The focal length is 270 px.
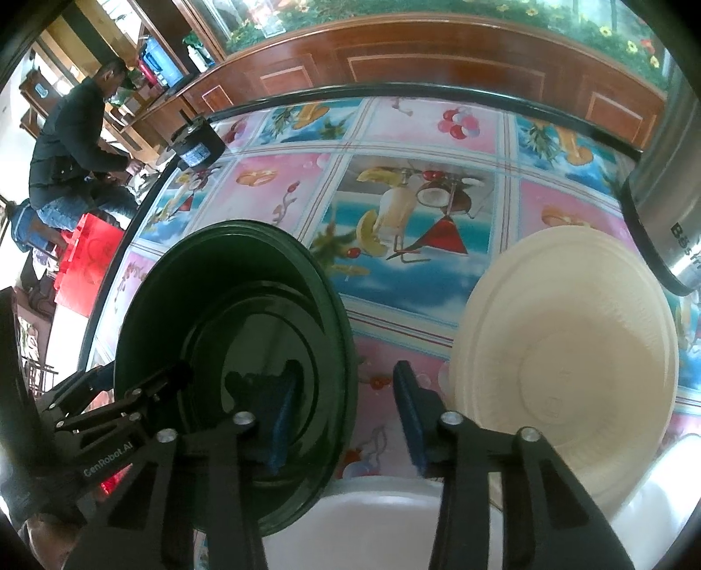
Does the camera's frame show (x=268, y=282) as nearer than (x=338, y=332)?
No

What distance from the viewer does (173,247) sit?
0.150 metres

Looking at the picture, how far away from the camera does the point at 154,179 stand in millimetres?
1074

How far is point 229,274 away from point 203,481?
13.7 cm

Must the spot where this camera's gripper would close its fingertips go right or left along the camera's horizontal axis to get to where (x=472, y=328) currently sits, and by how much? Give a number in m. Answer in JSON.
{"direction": "right", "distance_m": 0.050}

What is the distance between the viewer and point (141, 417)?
0.290 ft

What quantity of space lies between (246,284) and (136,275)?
0.208 metres

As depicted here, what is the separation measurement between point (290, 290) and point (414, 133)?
175mm

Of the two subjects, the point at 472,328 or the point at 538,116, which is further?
the point at 538,116

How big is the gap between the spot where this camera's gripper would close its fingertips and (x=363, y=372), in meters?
0.025

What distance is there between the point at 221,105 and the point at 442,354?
4.462 ft

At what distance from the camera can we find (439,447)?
6.9 centimetres

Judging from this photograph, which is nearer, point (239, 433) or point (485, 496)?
point (485, 496)

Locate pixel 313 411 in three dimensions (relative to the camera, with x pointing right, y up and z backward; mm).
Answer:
(-20, -66, -147)

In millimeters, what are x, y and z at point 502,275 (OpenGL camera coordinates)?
(68, 9, -104)

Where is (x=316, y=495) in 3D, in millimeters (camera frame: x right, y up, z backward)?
(-11, -72, -79)

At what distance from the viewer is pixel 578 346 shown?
118 mm

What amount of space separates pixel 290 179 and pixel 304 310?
13.2 cm

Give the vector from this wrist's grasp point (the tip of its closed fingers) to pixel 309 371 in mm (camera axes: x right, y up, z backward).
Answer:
(-24, -8, -27)

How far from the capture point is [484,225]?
0.530 feet

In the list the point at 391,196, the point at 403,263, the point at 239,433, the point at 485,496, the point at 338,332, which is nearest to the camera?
the point at 485,496

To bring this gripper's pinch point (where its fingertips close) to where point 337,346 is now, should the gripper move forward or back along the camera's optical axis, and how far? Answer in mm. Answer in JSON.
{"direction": "back", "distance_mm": 33}

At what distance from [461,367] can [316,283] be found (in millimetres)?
67

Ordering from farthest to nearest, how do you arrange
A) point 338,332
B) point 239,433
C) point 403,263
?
point 403,263, point 338,332, point 239,433

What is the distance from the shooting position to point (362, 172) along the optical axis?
20.5 cm

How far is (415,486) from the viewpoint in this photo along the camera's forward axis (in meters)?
0.085

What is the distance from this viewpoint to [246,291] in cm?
18.2
